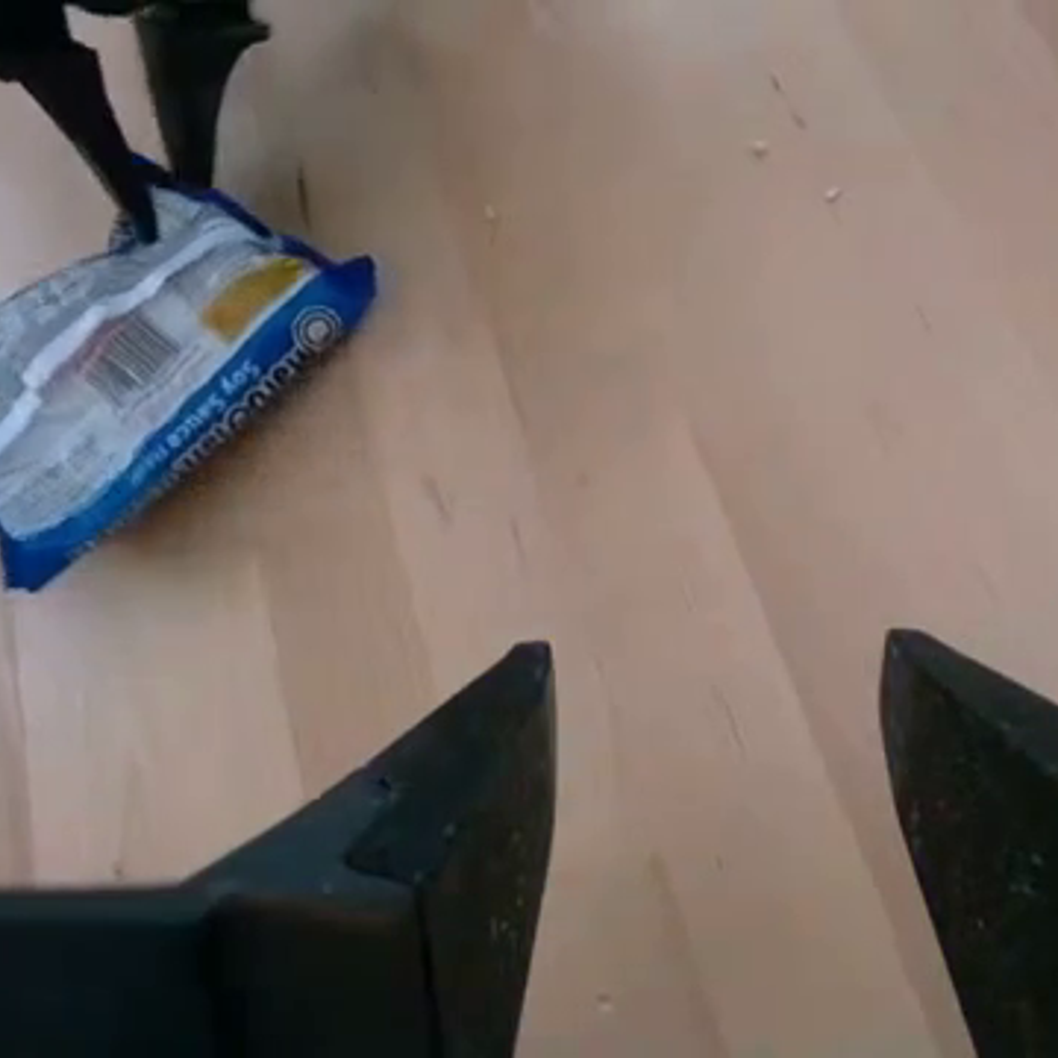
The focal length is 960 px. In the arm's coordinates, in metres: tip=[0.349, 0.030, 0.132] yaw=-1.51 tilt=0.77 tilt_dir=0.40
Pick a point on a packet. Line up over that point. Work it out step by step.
Packet: at (127, 348)
Spot straight below the gripper: (844, 801)
Error right in the image ~ -0.211 m
Error up in the image ~ 0.140 m
Image right, in the arm's axes = (cos(yaw), sin(yaw)) = (cos(-1.51), sin(-1.51)) = (0.061, -0.998)
Image up, in the arm's axes = (-sin(yaw), cos(yaw)) = (0.998, 0.061)
Move = error right * image right + error up * image up = -0.211 * (0.061, -0.998) + 0.140 * (0.998, 0.061) = (0.127, 0.219) m
Goal = tip + move = (0.349, 0.030) + (0.127, 0.219) = (0.476, 0.249) m
Distance to move = sqrt(0.127**2 + 0.219**2) = 0.253 m
Lined up already (within 0.02 m)? 0.253 >= 0.02, so no
